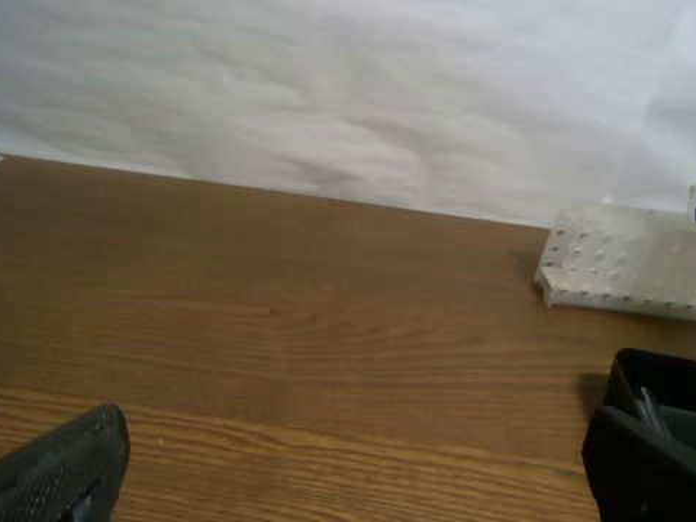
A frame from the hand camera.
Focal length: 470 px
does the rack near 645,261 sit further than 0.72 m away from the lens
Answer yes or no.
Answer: No
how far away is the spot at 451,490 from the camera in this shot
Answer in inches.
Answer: It's about 11.1 in away.
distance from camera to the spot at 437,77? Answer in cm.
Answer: About 55.6 cm from the camera.
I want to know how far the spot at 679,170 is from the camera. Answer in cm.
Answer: It's roughly 58.1 cm from the lens.
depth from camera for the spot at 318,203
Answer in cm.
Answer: Maybe 63.0 cm.
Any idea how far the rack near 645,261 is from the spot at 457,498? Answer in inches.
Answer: I'd say 12.4 in.
